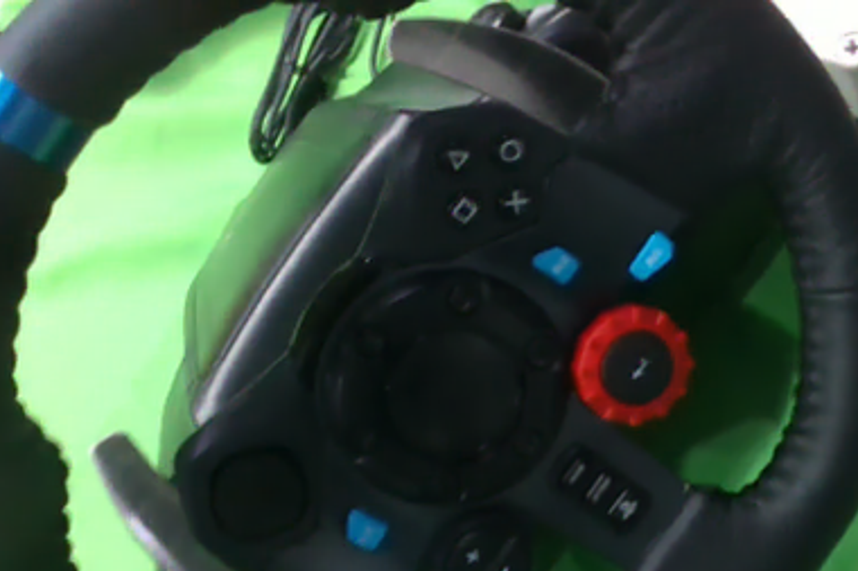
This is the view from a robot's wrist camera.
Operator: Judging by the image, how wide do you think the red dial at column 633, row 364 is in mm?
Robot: About 35 mm
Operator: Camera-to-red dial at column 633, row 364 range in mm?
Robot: About 302 mm
